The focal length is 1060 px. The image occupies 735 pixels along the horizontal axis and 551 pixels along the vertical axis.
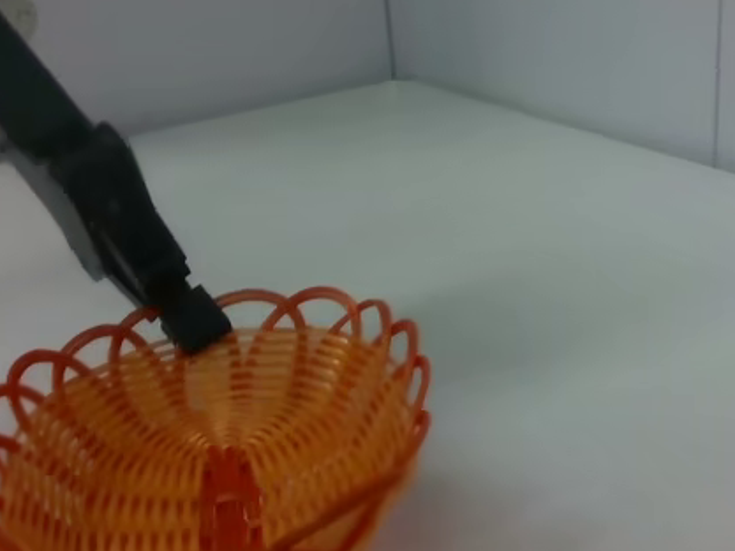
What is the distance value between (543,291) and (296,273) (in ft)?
0.445

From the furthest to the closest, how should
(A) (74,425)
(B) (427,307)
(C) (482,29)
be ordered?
(C) (482,29) → (B) (427,307) → (A) (74,425)

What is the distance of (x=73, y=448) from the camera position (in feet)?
1.119

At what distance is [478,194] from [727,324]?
227mm

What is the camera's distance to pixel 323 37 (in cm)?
94.2

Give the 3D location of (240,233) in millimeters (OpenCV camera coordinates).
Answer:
(-75, -25, 639)

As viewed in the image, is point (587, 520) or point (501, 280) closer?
point (587, 520)

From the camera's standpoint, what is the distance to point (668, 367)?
0.432 meters

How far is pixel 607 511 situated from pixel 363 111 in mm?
579

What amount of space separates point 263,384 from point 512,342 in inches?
5.46

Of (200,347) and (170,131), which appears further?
(170,131)

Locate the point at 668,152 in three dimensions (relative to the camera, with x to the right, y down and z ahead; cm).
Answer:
(19.7, -8.1, 69.0)

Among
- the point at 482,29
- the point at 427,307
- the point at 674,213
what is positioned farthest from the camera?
the point at 482,29

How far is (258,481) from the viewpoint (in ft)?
1.155

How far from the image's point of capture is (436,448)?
0.397 meters

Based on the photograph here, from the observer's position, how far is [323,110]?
2.961 ft

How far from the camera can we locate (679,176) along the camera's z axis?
64.4 centimetres

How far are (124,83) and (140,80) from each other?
0.013m

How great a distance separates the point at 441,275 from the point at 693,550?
243 millimetres

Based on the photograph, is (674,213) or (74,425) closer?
(74,425)

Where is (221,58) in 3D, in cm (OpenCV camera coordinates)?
(-12.2, -18.2, 90.3)

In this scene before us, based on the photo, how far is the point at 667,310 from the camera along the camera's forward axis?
0.480 metres

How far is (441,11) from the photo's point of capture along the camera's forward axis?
0.884 m
